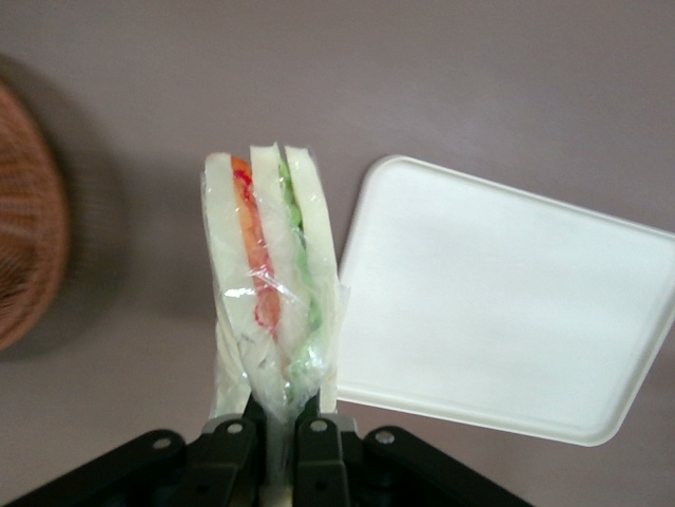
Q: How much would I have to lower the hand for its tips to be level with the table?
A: About 10.0 inches
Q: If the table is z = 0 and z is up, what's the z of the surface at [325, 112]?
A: About 0.0 inches
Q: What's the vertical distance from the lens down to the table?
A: About 15.8 inches
